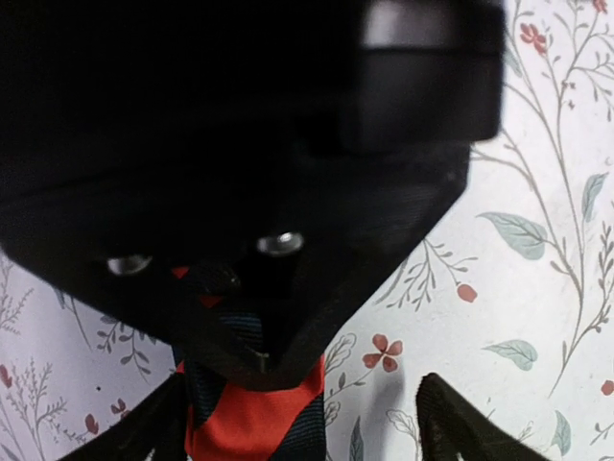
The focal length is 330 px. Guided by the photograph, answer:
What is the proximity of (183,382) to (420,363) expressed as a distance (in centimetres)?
8.0

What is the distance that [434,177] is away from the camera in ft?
0.12

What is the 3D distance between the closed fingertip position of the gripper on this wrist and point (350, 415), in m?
0.03

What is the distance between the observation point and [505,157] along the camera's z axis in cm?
10.4

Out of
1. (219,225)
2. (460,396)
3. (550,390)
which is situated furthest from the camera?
(550,390)

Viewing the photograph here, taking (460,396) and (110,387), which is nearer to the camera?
(460,396)

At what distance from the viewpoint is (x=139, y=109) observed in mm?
28

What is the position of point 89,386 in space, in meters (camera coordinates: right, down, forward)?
(-0.099, 0.074, 0.116)

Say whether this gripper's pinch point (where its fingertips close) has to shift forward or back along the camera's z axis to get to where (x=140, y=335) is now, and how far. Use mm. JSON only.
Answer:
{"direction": "forward", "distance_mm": 20}

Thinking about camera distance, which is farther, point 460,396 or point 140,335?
point 140,335

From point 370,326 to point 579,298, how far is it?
3.54 inches

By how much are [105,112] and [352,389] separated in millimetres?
111

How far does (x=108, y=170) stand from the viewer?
30mm

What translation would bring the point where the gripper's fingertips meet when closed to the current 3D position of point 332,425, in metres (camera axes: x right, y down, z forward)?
(0.010, 0.022, 0.012)

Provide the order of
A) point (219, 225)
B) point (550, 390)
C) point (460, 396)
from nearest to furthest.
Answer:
1. point (219, 225)
2. point (460, 396)
3. point (550, 390)

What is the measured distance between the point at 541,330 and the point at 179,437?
134 millimetres

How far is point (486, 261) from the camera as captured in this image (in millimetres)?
103

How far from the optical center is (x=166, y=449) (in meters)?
0.08

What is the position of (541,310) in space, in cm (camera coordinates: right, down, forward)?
(9.1, 3.3, 10.0)

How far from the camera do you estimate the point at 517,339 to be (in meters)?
0.10

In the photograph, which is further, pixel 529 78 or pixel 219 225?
pixel 529 78

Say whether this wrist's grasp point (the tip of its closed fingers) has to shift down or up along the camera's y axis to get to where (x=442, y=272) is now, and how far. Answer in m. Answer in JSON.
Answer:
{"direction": "up", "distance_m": 0.036}

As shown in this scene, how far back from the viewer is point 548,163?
0.10 meters

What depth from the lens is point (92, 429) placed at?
0.12 meters

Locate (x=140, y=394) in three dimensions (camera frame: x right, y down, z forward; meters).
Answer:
(-0.069, 0.070, 0.113)

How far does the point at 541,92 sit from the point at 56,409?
0.894 feet
